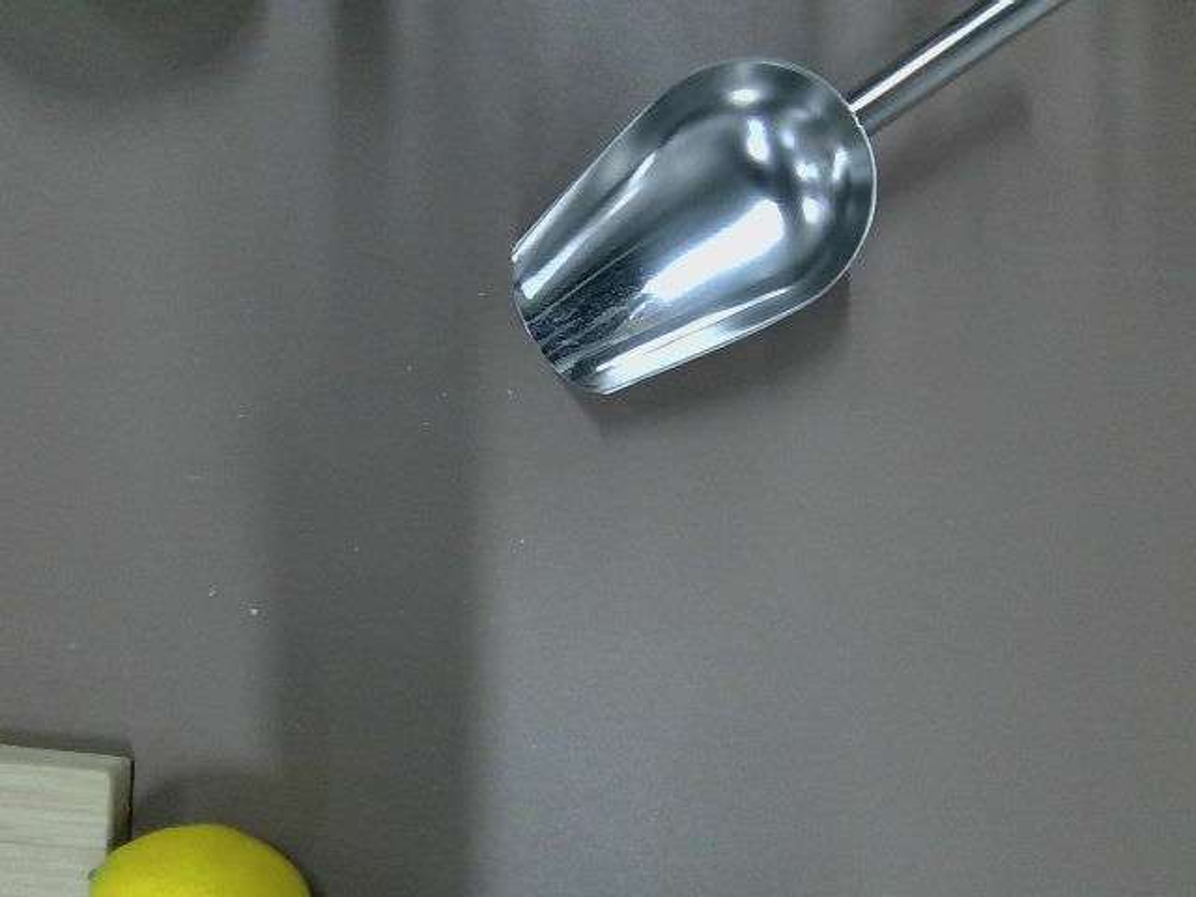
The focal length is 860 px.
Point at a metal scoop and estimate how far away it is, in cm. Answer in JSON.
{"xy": [724, 210], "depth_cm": 33.8}
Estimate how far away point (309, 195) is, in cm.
36.5
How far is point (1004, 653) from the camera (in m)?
0.364
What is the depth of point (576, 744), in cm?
36.7
